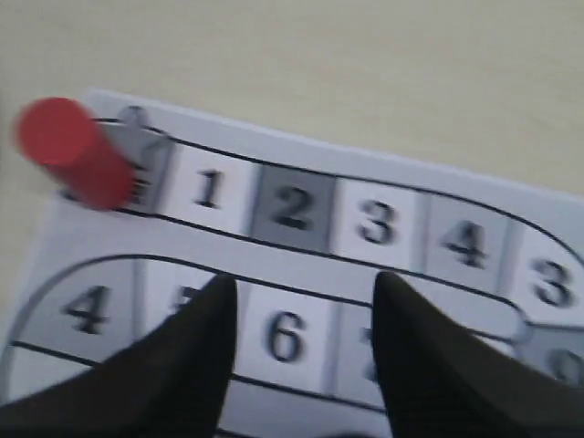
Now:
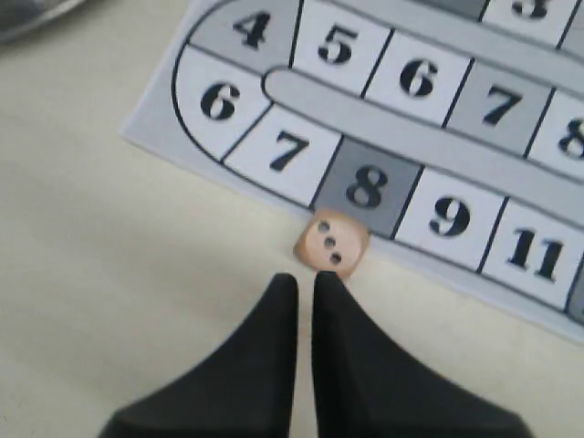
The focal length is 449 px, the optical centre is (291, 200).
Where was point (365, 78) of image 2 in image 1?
hidden
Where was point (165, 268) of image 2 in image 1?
out of view
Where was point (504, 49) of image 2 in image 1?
[364, 281]
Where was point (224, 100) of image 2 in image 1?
hidden
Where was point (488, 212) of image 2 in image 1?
out of view
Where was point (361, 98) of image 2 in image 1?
hidden
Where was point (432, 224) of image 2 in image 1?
out of view
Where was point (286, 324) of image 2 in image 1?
on the gripper
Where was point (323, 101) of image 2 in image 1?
hidden
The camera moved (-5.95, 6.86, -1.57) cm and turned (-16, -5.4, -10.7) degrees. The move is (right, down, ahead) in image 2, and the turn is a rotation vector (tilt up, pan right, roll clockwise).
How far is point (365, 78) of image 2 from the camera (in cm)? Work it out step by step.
In image 1: hidden, so can't triangulate
Depth by eye ≈ 24.8 cm
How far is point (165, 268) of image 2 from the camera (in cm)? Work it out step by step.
In image 1: out of view, so can't triangulate
Depth by eye ≈ 23.3 cm
